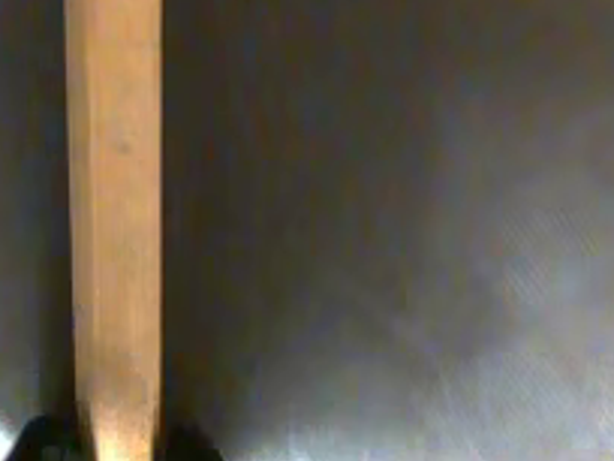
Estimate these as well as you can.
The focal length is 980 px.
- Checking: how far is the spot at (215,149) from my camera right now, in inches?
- 3.5 in
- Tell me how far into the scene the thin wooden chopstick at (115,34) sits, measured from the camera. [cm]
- 8.0 cm
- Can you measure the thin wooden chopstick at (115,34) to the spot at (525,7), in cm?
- 3.5 cm
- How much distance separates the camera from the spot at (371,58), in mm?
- 87 mm
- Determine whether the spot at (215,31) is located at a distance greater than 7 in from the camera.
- Nope
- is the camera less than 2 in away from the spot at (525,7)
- Nope
